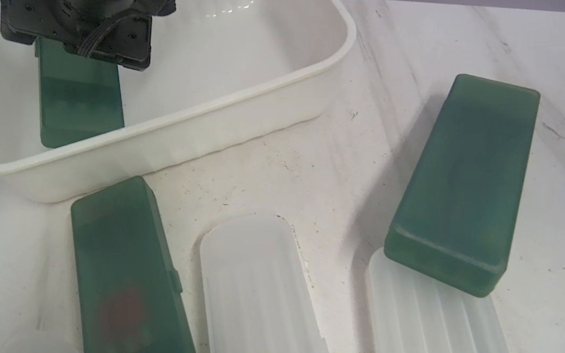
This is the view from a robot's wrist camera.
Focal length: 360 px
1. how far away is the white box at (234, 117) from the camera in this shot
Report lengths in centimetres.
31.8
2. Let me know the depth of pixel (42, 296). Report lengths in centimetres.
27.7
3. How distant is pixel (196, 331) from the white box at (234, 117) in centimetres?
17.0
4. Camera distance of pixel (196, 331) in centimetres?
25.6
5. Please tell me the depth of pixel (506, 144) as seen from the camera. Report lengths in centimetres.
29.2
